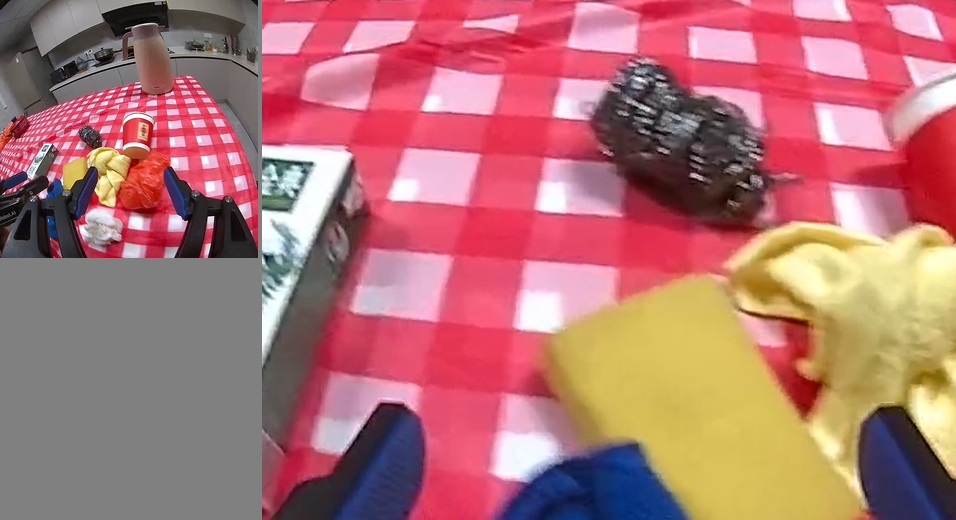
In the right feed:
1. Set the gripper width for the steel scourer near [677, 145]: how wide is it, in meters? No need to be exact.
about 0.05 m
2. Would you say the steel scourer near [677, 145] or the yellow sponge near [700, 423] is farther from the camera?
the steel scourer
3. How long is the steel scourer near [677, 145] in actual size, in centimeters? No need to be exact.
about 7 cm
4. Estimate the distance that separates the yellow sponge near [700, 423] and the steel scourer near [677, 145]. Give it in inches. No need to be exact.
about 4 in
